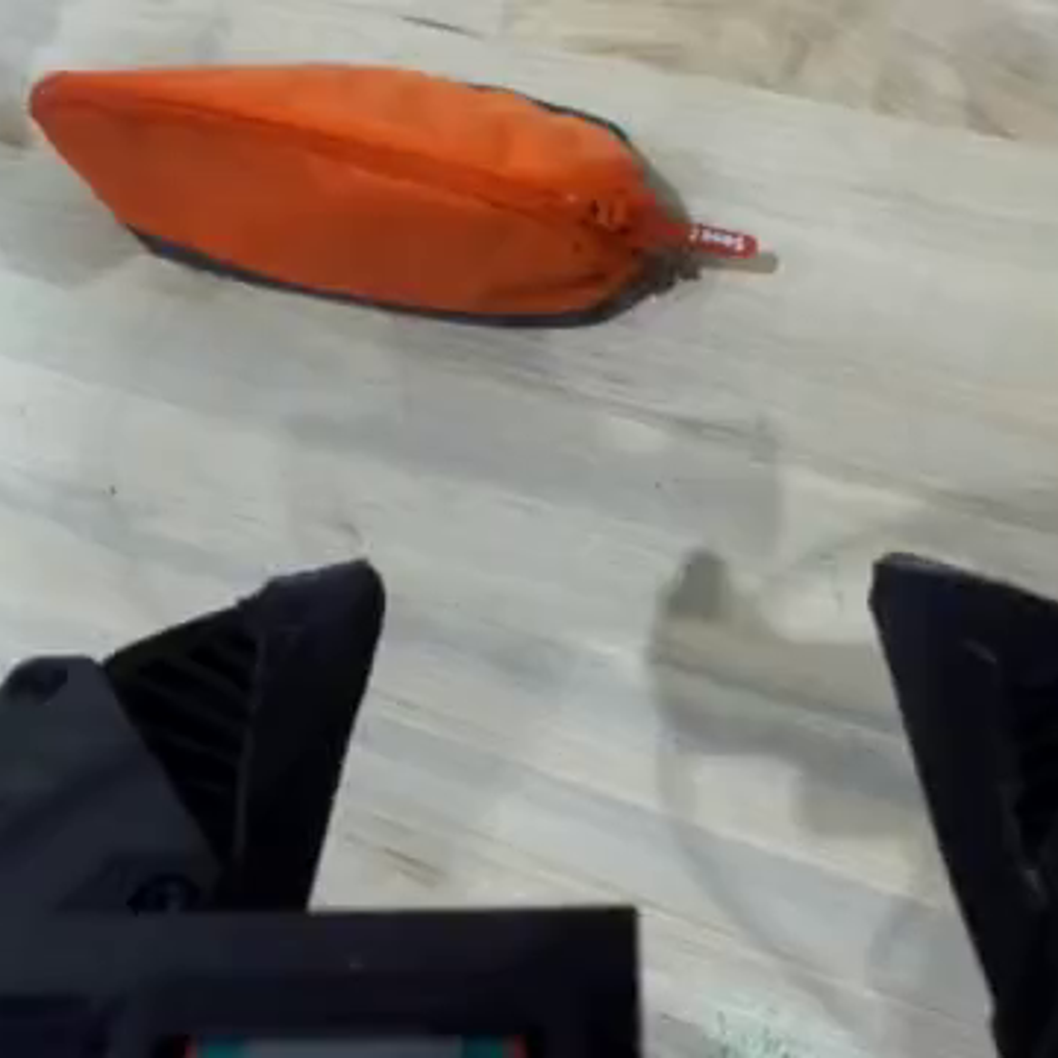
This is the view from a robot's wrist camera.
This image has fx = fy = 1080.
### how long the bag @ 360,180 in real life
A) 57 mm
B) 244 mm
C) 118 mm
D) 505 mm
B) 244 mm

### how wide would u say the bag @ 360,180 is
A) 18 mm
B) 8 mm
C) 86 mm
D) 40 mm
C) 86 mm

